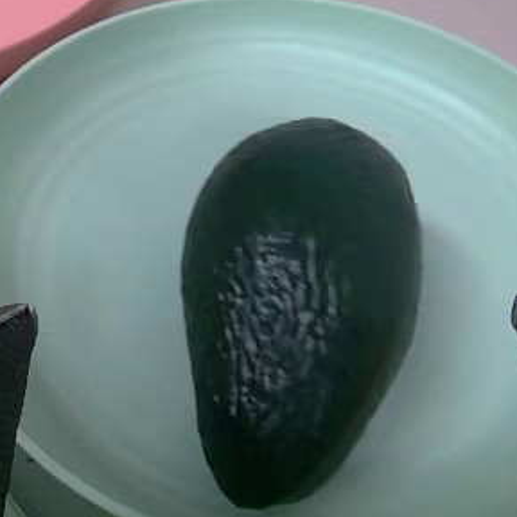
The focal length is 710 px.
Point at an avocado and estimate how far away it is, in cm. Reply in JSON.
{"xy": [304, 234], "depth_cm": 15.2}
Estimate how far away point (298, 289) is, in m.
0.148
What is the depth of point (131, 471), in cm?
16.5
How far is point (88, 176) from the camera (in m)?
0.220
